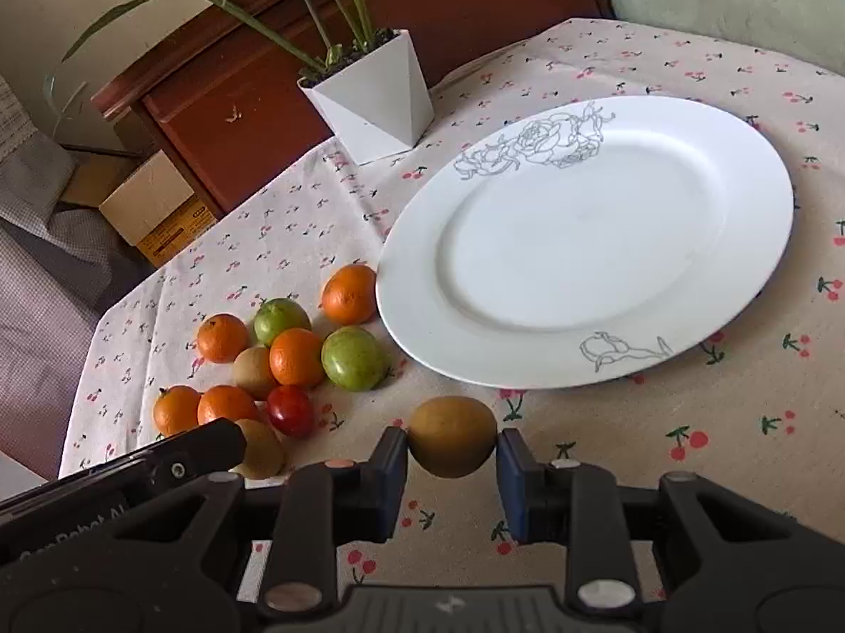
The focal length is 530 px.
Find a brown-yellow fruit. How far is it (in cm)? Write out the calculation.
Location: (453, 437)
Edge pixels: (447, 396), (458, 478)
Apparent size = sqrt((458 - 447)^2 + (478 - 396)^2) = 83 px
Physical size: about 2.2 cm
Depth = focal length * physical size / apparent size = 530 * 2.2 / 83 = 14.0 cm
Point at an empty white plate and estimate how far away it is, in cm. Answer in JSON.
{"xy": [589, 243], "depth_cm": 23.2}
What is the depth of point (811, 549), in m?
0.057
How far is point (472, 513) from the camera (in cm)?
17.4
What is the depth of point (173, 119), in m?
0.399
